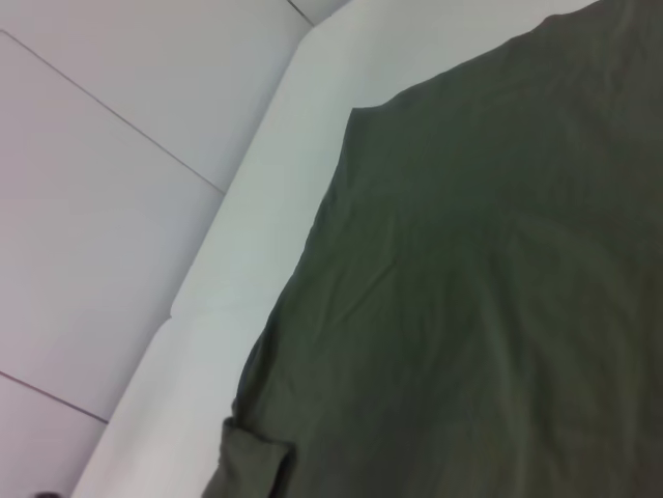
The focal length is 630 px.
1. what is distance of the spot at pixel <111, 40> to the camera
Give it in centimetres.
92.6 cm
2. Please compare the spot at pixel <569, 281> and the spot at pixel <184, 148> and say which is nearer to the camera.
the spot at pixel <569, 281>
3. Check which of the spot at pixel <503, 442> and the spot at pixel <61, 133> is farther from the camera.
the spot at pixel <61, 133>
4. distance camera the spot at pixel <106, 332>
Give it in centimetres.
85.6 cm
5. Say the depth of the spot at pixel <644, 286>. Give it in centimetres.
35.9 cm
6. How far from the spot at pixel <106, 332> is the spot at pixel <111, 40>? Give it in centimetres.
42.3 cm
